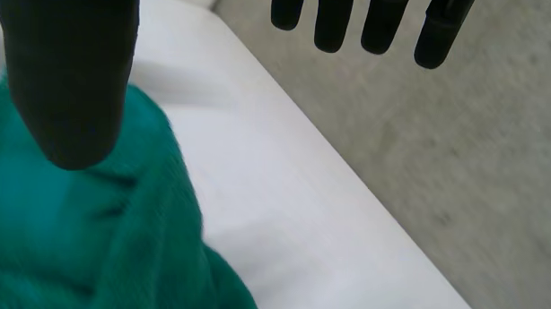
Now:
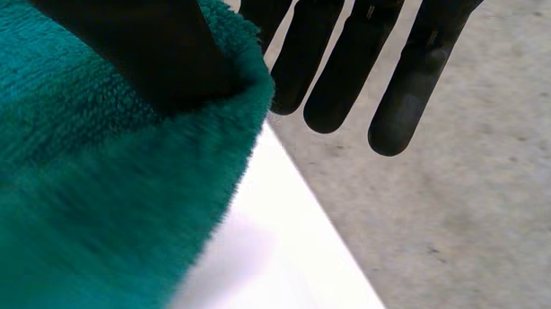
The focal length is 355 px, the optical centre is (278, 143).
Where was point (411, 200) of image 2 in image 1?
[527, 263]
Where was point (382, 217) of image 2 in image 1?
[501, 279]
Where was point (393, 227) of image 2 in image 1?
[514, 289]
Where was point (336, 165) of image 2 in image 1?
[448, 233]
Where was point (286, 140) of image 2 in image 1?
[397, 213]
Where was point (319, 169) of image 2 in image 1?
[432, 238]
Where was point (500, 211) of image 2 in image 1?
out of view
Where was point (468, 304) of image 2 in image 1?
out of view
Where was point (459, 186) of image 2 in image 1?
out of view
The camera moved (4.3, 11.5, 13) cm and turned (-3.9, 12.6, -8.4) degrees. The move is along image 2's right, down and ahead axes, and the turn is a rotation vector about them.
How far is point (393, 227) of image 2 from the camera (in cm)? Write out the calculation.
Same point in image 1: (514, 289)
Lens distortion: small
Without the rotation = (514, 289) rotated by (3.9, -12.6, 8.4) degrees = (392, 272)
Shift in y = 272 - 227 = 45 px
Pixels from centre = 272 - 143 = 129 px
Depth = (focal length * move down - pixels from centre * move ahead) / shift = (355 * 11.5 - 129 * 13) / 45 = (4082.5 - 1677) / 45 = 2405.5 / 45 = 53.5 cm
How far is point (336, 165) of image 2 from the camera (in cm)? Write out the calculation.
Same point in image 1: (448, 233)
Lens distortion: small
Without the rotation = (448, 233) rotated by (3.9, -12.6, 8.4) degrees = (347, 219)
Shift in y = 219 - 165 = 54 px
Pixels from centre = 219 - 143 = 76 px
Depth = (focal length * move down - pixels from centre * move ahead) / shift = (355 * 11.5 - 76 * 13) / 54 = (4082.5 - 988) / 54 = 3094.5 / 54 = 57.3 cm
